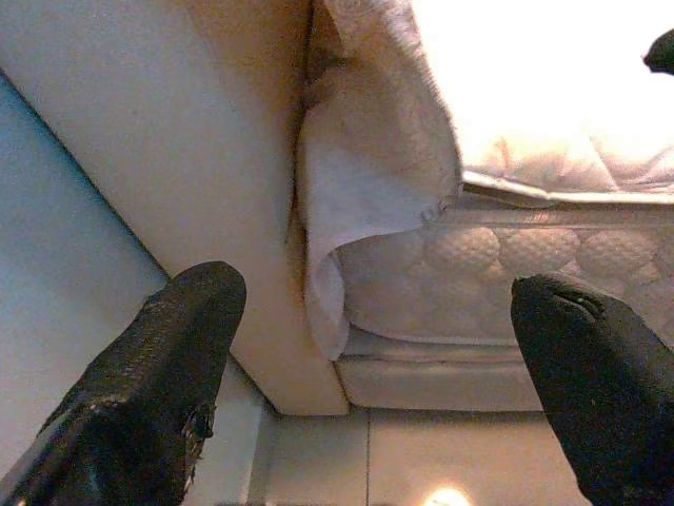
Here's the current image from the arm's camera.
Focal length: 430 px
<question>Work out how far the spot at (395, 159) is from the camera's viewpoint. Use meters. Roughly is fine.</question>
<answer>0.32</answer>
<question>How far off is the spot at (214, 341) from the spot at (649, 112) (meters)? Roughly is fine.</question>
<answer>0.46</answer>
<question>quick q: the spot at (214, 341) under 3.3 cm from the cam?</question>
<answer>No</answer>
